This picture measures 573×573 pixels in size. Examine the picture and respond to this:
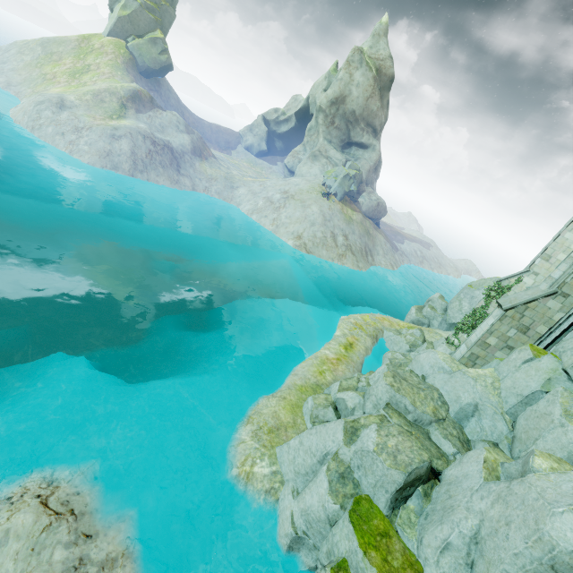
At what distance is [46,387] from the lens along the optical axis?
11.4 m

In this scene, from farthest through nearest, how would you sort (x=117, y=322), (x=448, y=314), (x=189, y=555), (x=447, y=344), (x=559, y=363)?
(x=448, y=314)
(x=117, y=322)
(x=447, y=344)
(x=559, y=363)
(x=189, y=555)

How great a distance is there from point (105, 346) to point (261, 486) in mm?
13872

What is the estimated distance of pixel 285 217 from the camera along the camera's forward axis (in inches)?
1547

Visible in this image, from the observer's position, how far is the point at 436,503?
9.09 metres

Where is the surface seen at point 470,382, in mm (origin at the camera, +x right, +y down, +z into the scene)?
(8093, 4233, 12602)

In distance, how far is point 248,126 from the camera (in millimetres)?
62844

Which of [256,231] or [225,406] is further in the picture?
[256,231]

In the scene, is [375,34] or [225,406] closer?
[225,406]

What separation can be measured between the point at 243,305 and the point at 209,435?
13.9 metres

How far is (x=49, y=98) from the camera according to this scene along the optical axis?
3275 cm

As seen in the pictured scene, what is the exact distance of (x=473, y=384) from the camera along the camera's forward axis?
1248 cm

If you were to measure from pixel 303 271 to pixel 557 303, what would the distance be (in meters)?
24.9

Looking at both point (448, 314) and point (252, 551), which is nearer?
point (252, 551)

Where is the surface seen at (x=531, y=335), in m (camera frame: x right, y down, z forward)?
(11.73, 2.34, 13.72)

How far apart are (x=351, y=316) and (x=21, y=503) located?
22.9 meters

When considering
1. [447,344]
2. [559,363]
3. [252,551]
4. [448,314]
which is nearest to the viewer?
[252,551]

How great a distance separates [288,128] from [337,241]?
36842 mm

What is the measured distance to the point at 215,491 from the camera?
10.8m

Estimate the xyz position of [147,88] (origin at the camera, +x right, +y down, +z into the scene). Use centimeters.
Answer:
(-2424, -3452, 4988)

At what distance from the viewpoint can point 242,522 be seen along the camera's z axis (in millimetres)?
10391

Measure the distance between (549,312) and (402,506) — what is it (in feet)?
35.9

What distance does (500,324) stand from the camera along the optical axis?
14.0m
